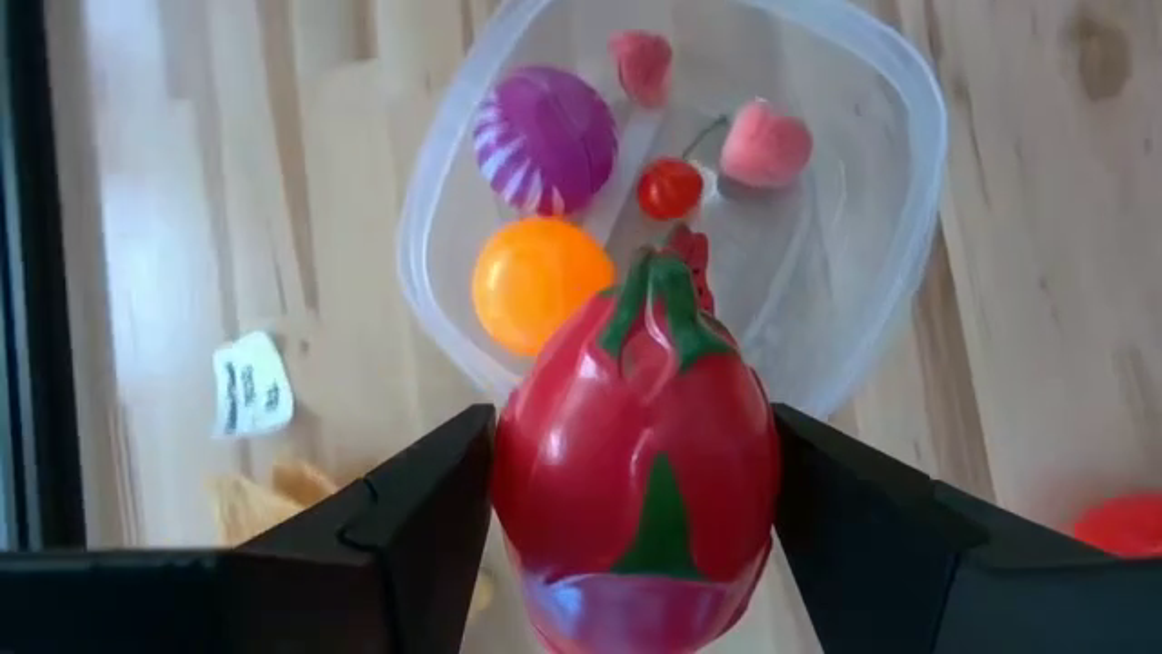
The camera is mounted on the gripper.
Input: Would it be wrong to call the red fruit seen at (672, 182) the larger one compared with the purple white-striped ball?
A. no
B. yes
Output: B
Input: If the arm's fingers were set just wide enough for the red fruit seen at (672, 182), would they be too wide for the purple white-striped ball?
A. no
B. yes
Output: A
